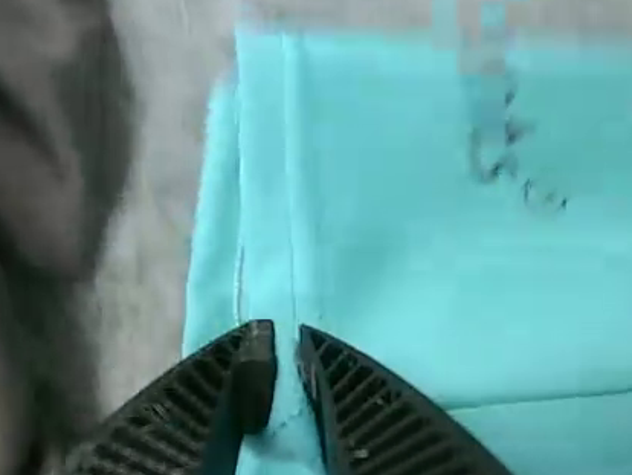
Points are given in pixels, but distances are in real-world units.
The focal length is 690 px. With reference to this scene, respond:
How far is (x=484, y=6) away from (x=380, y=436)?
0.418 ft

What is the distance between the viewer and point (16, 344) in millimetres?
166

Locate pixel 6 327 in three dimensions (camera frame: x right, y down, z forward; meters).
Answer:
(-0.072, 0.021, 0.163)

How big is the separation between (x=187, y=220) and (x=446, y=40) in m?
0.08

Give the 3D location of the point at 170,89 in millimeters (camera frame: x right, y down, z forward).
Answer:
(-38, -39, 181)

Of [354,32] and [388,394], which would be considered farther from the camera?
[354,32]

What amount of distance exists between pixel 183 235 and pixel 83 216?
0.03 metres

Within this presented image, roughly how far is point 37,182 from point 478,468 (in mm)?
126

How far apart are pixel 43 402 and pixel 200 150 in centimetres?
7.7

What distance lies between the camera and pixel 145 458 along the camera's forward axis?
9.0cm

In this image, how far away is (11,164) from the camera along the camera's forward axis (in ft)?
0.54

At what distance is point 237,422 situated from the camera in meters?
0.11

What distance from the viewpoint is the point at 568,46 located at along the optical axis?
0.18m

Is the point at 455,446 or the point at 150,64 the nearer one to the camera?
the point at 455,446

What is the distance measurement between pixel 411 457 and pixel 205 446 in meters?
0.03

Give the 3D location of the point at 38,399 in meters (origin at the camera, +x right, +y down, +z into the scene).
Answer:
(-0.071, 0.041, 0.180)

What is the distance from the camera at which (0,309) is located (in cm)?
16.2

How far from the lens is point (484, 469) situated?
87 millimetres

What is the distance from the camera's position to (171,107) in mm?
181

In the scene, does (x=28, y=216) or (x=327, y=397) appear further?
(x=28, y=216)

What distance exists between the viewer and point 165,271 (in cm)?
18.7
